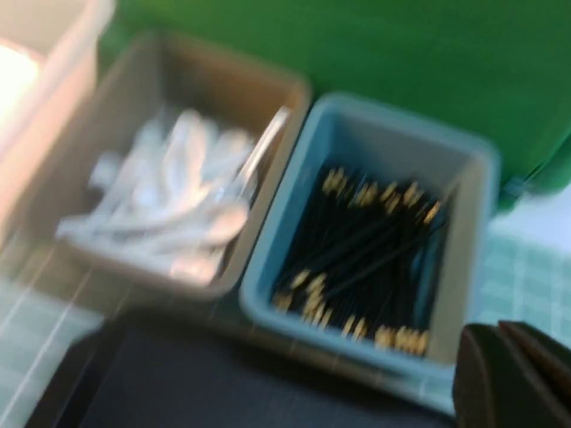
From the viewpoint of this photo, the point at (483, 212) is 583 mm away.
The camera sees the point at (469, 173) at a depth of 641 mm.
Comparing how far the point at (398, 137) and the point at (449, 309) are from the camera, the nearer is the point at (449, 309).
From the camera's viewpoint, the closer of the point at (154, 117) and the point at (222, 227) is the point at (222, 227).
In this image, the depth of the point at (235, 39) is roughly 643 mm.
